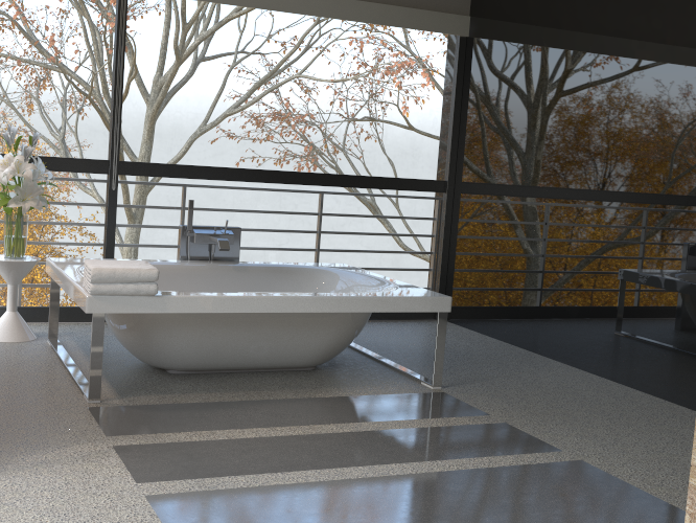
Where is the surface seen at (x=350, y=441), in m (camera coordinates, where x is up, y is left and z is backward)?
(-0.77, -0.01, -4.01)

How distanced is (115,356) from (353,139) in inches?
159

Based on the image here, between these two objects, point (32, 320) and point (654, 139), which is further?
point (32, 320)

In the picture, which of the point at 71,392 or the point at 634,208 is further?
the point at 634,208

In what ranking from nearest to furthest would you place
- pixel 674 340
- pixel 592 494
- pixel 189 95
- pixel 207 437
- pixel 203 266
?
pixel 592 494, pixel 207 437, pixel 674 340, pixel 203 266, pixel 189 95

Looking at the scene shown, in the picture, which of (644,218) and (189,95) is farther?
(189,95)

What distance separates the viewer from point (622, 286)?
556 cm

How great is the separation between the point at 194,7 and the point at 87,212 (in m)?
2.05

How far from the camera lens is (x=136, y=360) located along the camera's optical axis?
5.15 m

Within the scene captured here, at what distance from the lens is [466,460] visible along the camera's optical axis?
12.8ft

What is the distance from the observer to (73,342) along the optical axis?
546 centimetres

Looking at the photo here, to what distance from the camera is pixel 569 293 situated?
19.6ft

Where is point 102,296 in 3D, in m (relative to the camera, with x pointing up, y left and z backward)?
(-0.16, 1.13, -4.20)

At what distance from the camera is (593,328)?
5780mm

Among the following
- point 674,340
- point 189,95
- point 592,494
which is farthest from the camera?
point 189,95

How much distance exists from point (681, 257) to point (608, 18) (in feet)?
5.12

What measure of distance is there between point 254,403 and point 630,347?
232 centimetres

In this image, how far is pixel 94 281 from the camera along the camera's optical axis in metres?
4.17

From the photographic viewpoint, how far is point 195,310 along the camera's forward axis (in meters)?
4.41

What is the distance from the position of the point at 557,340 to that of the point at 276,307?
7.46 ft

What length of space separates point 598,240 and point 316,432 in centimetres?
250

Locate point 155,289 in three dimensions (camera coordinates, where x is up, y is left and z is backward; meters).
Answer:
(-0.13, 0.90, -4.28)

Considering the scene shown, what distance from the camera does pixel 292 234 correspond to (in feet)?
27.2
